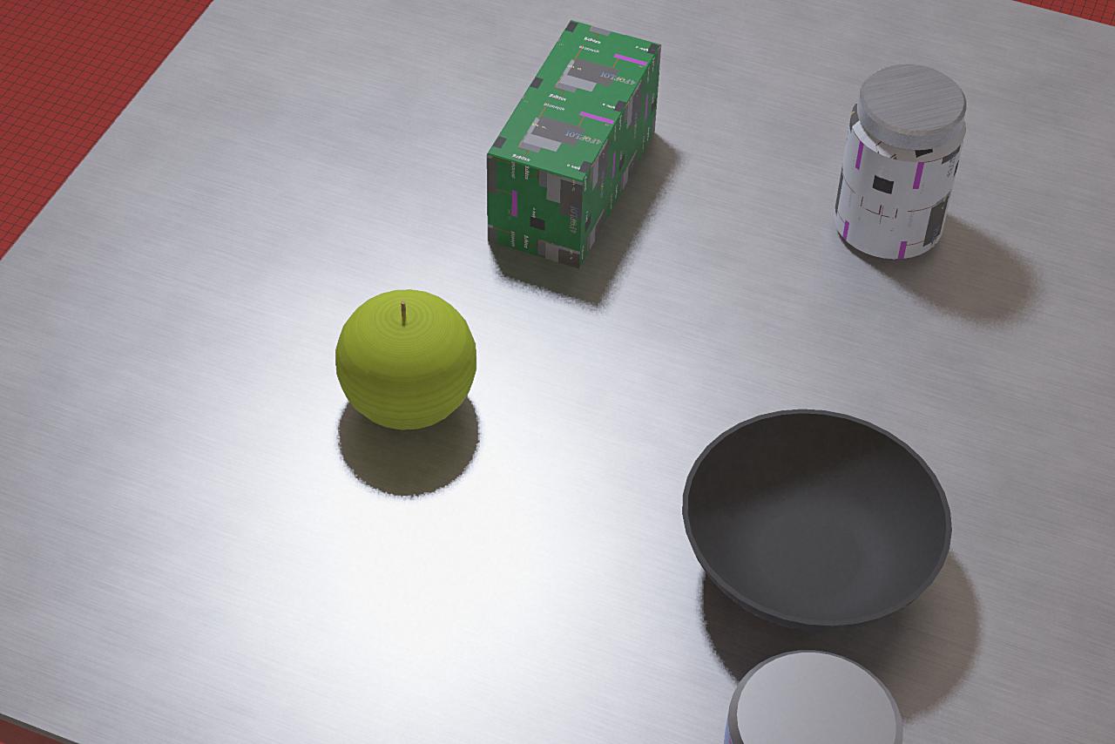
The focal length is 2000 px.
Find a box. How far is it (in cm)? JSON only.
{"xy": [572, 143], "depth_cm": 117.8}
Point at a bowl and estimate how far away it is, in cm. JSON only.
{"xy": [816, 519], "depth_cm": 108.8}
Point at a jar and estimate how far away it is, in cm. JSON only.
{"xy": [900, 161], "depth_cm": 115.6}
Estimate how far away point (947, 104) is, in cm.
115.8
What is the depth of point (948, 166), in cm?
116.9
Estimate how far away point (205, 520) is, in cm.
108.4
